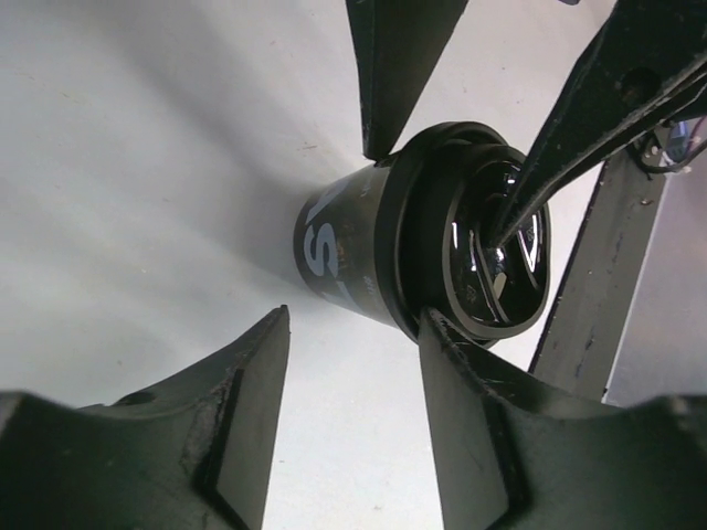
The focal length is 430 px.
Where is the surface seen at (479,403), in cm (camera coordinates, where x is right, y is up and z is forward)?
(2.1, -2.3, 7.4)

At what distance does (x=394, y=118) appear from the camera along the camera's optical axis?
16.9cm

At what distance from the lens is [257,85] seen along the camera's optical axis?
220mm

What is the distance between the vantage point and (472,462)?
0.079 m

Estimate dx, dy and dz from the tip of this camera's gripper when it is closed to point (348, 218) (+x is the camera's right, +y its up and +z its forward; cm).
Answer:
(-0.2, 3.8, 2.2)

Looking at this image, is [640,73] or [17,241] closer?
[640,73]

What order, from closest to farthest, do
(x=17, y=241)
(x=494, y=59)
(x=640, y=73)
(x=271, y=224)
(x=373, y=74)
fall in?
(x=640, y=73)
(x=373, y=74)
(x=17, y=241)
(x=271, y=224)
(x=494, y=59)

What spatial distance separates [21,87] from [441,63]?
0.238 metres

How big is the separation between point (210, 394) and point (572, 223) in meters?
0.395

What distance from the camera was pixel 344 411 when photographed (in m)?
0.250

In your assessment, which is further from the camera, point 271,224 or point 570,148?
point 271,224

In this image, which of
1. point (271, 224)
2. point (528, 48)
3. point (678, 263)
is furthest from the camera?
point (678, 263)

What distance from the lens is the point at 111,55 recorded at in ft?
0.596

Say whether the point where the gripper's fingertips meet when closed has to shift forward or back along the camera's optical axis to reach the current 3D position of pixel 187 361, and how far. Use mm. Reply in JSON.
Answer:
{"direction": "forward", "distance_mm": 51}

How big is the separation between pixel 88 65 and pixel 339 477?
0.786 feet

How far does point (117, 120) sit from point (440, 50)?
0.450 ft

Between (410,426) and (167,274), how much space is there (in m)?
0.178

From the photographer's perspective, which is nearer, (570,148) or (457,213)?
(570,148)

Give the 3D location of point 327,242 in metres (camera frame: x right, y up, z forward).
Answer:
(-0.013, 0.011, 0.188)

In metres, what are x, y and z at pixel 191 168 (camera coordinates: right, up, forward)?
(-0.078, 0.047, 0.201)

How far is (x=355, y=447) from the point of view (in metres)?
0.255

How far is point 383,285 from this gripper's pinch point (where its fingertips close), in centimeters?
1.7

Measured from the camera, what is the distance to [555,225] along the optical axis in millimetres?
378

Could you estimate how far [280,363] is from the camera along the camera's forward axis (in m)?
0.130

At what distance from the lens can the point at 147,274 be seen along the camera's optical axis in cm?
19.1

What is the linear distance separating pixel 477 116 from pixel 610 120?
23.1cm

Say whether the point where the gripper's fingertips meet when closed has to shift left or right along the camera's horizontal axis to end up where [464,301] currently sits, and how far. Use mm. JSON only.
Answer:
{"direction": "right", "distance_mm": 40}
